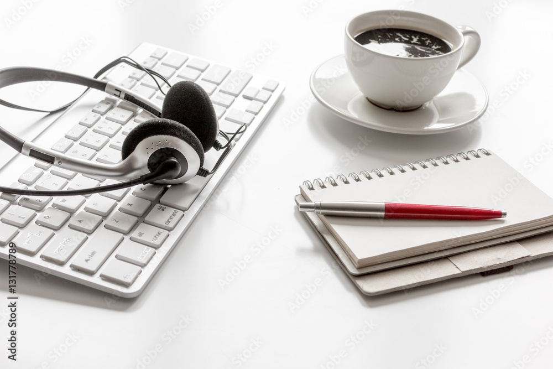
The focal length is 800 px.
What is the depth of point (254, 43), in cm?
76.4
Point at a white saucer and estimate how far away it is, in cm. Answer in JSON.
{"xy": [412, 121], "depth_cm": 61.7}
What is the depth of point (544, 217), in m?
0.524
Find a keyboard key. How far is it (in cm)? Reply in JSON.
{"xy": [96, 251], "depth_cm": 49.9}
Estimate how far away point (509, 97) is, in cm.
68.6
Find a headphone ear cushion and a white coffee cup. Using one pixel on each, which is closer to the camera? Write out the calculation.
Headphone ear cushion: at (157, 131), depth: about 51.5 cm
White coffee cup: at (405, 70), depth: about 58.2 cm
Compare the depths: 51.5 < 58.2
Closer to the camera: headphone ear cushion
